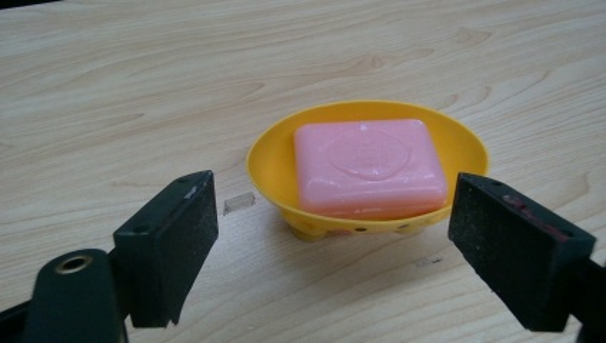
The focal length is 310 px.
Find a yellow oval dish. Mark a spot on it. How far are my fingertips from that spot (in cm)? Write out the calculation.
Where the fingertips would meet: at (331, 189), depth ≈ 11.2 cm
Yellow oval dish: at (269, 162), depth ≈ 17.4 cm
Forward = object depth − fingertip depth = 17.4 − 11.2 = 6.2 cm
Right of the fingertips ≈ -2.9 cm
Down from the fingertips ≈ -1.2 cm
Straight-line distance = √(forward² + right² + down²) = √(6.2² + (-2.9)² + (-1.2)²) = 6.9 cm
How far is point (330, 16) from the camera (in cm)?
31.4
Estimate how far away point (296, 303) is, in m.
0.18
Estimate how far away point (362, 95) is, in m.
0.26
